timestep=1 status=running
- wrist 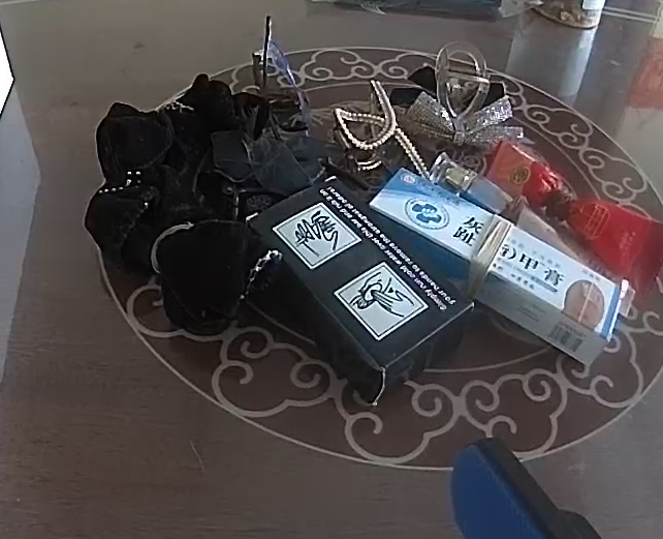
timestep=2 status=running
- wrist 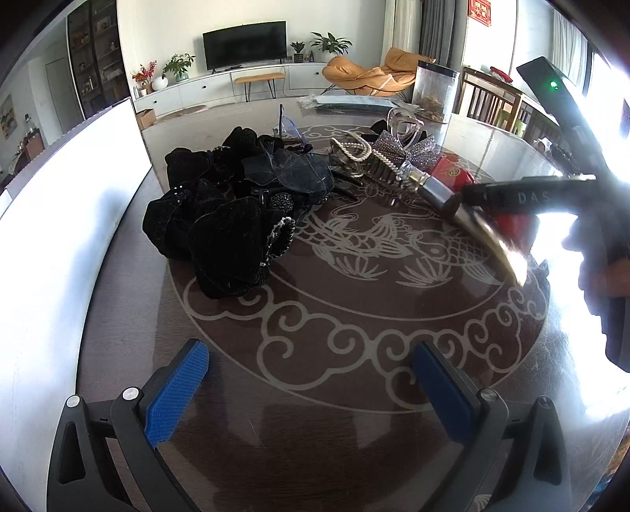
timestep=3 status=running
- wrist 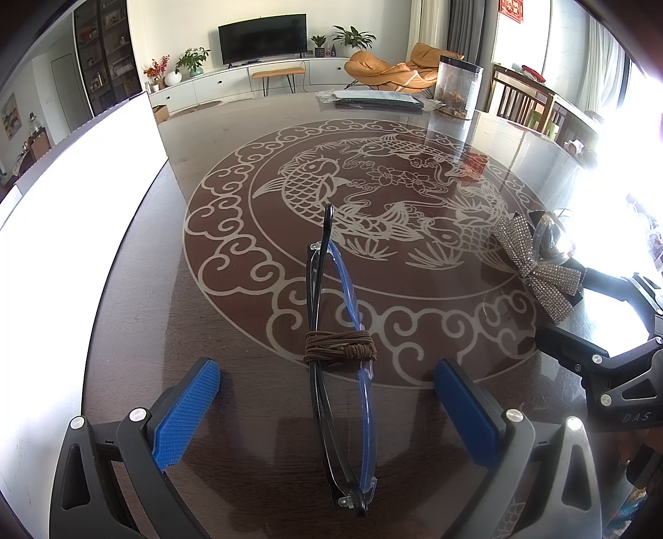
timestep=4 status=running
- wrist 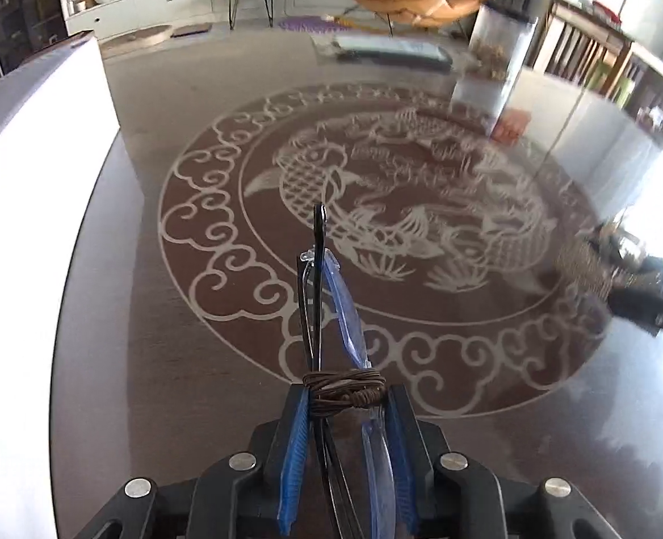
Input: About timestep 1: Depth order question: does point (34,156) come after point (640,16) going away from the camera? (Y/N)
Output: N
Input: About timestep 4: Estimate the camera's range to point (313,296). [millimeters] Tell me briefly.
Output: The depth is 159 mm.
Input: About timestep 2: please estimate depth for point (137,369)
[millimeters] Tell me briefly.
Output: The depth is 107 mm.
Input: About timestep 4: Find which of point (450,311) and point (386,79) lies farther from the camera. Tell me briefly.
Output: Farther: point (386,79)
